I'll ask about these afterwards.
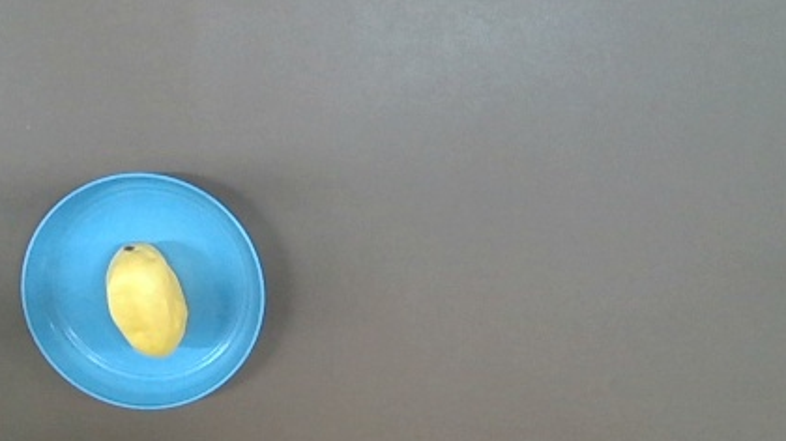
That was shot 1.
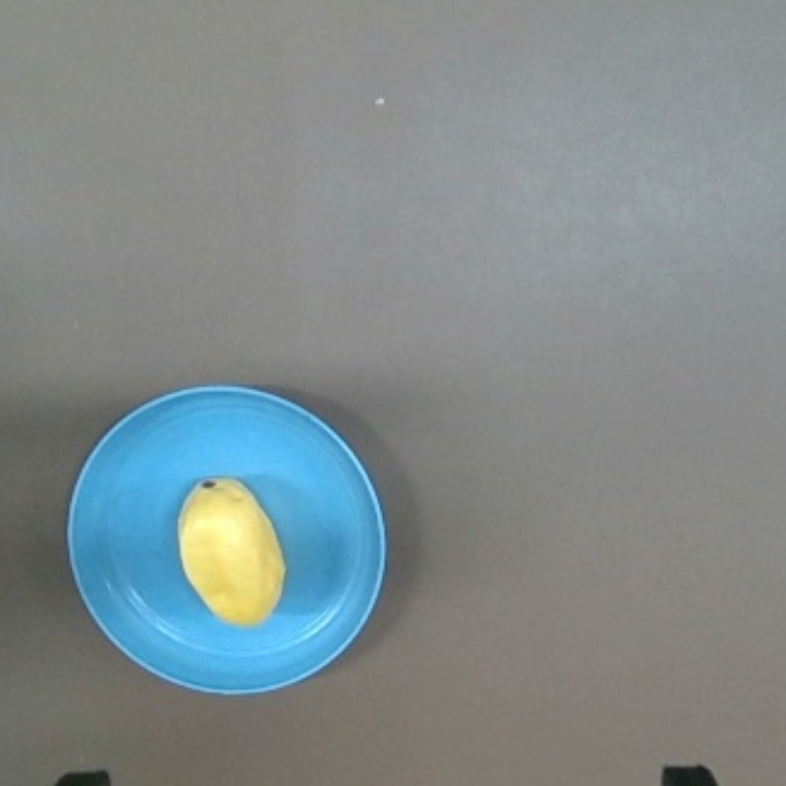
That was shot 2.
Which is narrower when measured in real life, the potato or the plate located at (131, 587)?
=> potato
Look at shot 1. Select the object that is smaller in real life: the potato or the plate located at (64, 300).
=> potato
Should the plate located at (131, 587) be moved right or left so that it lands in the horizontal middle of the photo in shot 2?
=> right
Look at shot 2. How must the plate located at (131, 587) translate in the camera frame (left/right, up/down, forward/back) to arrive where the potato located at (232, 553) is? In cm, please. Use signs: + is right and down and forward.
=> [8.0, -2.9, -6.6]
